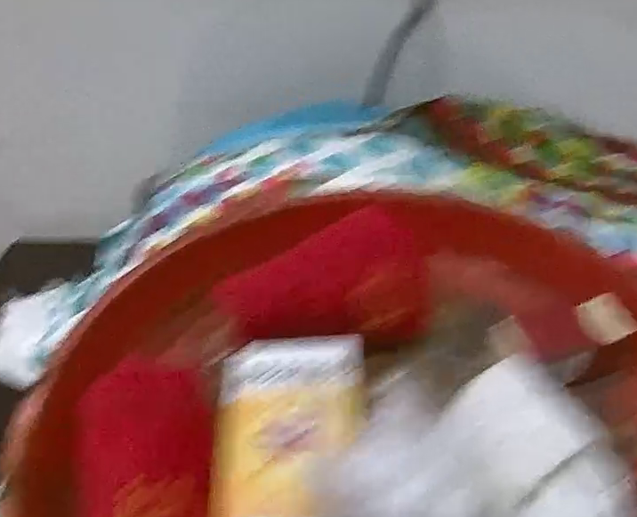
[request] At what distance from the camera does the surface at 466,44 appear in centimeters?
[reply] 40.1 centimetres from the camera.
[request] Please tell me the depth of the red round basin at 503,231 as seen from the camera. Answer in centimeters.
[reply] That's 30.0 centimetres.
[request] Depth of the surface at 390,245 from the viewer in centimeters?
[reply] Roughly 26.0 centimetres from the viewpoint.
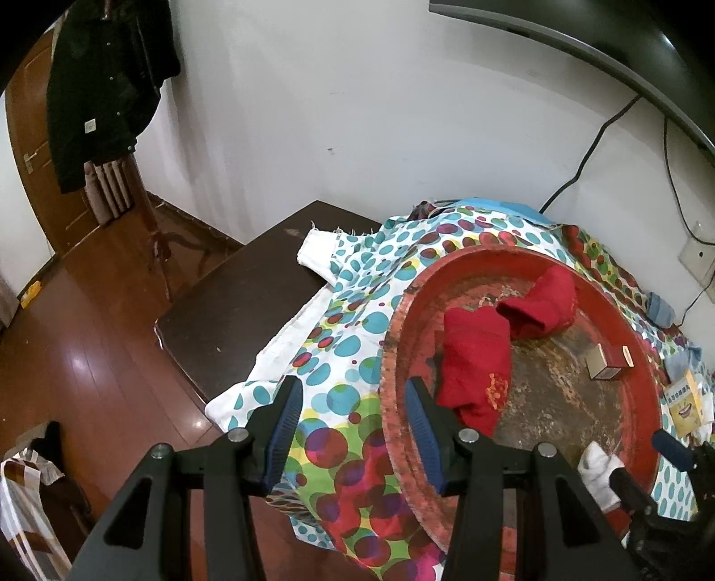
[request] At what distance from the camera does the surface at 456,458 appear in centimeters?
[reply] 6.9 centimetres from the camera.
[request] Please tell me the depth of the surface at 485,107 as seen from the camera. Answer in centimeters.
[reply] That's 30.7 centimetres.
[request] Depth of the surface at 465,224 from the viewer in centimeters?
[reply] Roughly 32.1 centimetres from the viewpoint.
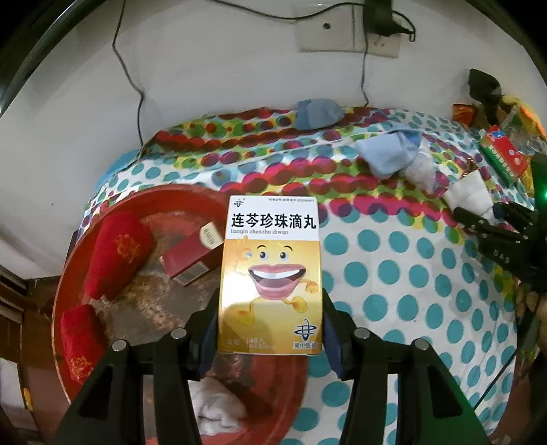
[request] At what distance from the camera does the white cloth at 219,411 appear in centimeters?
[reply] 10.6 centimetres from the camera.
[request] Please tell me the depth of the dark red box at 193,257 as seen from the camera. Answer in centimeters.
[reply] That's 17.6 centimetres.
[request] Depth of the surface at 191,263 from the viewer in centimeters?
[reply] Roughly 17.4 centimetres from the viewpoint.
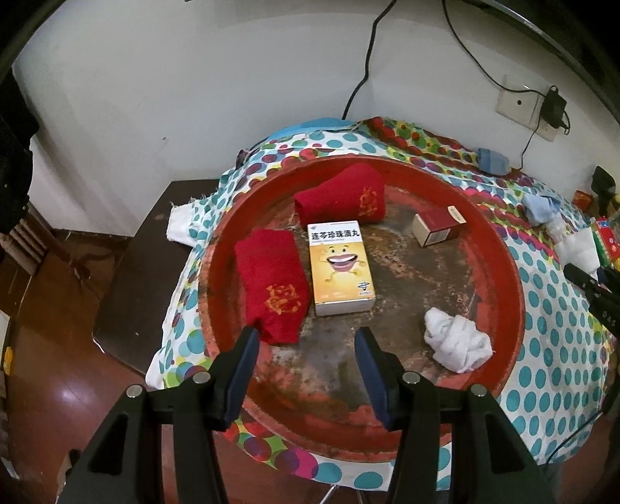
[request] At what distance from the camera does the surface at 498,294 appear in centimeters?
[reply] 20.0 centimetres from the camera.
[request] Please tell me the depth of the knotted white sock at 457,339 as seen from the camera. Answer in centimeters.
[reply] That's 15.6 centimetres.
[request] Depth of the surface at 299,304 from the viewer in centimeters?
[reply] Roughly 18.9 centimetres from the viewpoint.
